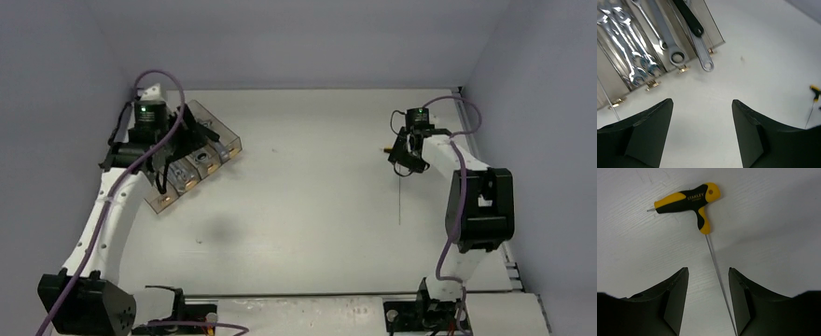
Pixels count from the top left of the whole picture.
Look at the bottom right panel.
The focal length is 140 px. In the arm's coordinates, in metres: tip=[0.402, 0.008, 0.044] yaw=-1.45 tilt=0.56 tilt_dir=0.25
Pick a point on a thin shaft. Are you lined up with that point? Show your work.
Thin shaft: at (716, 268)
Going straight down, the gripper lands at: (710, 258)
Offset right in the picture ≈ 0.007 m
Offset up in the picture ≈ -0.014 m
Picture right, in the arm's axes = (cos(yaw), sin(yaw)) = (cos(-1.45), sin(-1.45)) = (0.121, -0.993)
Picture up, in the arm's axes = (-sin(yaw), cos(yaw)) = (0.993, 0.121)
Move = offset right × picture right + offset up × picture up = 0.007 × (0.121, -0.993) + (-0.014) × (0.993, 0.121) = (-0.013, -0.009) m
Goal = tip + move = (0.402, 0.008) + (-0.013, -0.009) = (0.389, -0.001) m
Distance to move = √((-0.013)² + (-0.009)²) = 0.016 m
Lined up (within 0.02 m)? 0.016 < 0.02, so yes
